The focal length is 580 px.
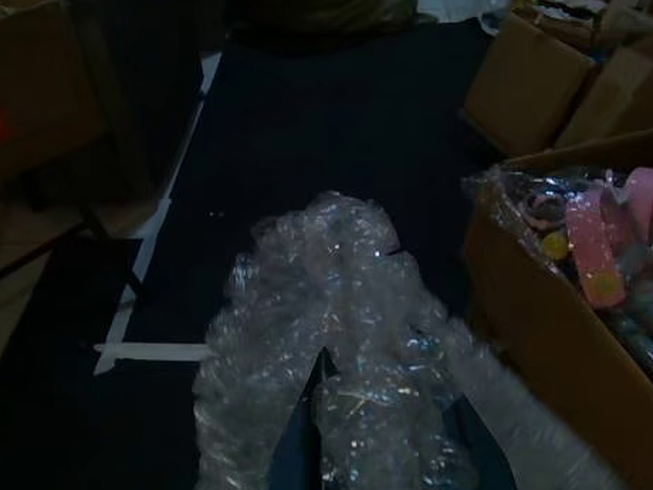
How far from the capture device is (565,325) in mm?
644

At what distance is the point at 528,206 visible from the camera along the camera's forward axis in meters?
0.69

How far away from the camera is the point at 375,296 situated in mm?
118

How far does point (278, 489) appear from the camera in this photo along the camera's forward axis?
7.7 cm

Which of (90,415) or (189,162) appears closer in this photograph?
(90,415)

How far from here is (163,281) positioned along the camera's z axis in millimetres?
1091

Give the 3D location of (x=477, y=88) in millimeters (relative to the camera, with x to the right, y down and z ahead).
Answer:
(320, -329, 1237)

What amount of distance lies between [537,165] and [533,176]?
2.50 inches

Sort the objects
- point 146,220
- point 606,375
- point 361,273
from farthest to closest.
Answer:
point 146,220
point 606,375
point 361,273

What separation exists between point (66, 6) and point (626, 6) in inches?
35.94

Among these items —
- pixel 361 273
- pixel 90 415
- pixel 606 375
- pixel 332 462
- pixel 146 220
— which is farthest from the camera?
pixel 146 220

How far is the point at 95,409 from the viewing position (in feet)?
2.97

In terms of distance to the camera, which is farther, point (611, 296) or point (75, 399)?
point (75, 399)

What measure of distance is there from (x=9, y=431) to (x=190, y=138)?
76.4cm

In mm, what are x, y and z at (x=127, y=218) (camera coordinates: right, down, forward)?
(-416, -56, 1219)

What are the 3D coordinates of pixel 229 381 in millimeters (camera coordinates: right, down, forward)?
(-22, 31, 132)

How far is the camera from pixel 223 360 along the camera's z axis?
0.448ft

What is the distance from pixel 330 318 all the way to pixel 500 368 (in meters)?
0.04

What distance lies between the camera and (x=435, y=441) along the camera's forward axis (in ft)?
0.27

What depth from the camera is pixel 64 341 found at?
1005 mm

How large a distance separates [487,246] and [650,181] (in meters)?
0.21

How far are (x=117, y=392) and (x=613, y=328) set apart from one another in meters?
0.73
